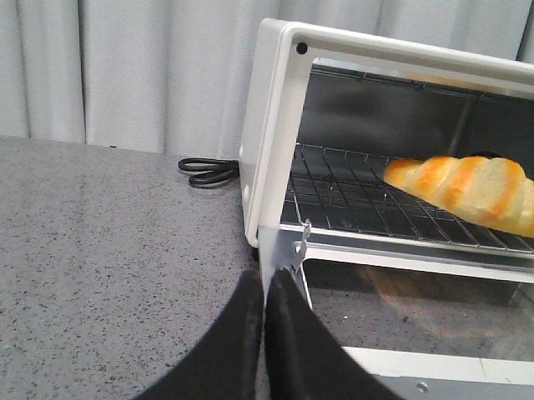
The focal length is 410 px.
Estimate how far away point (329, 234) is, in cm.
35.7
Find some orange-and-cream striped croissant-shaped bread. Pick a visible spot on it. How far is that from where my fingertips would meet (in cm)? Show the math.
Where the fingertips would meet: pixel (266, 300), depth ≈ 11.6 cm
Orange-and-cream striped croissant-shaped bread: pixel (488, 192), depth ≈ 32.8 cm
Forward = object depth - fingertip depth = 32.8 - 11.6 = 21.2 cm
Right of the fingertips ≈ 17.5 cm
Down from the fingertips ≈ -2.6 cm
Distance = √(forward² + right² + down²) = √(21.2² + 17.5² + (-2.6)²) = 27.6 cm
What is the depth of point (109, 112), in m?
0.57
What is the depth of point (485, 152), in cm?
51.8
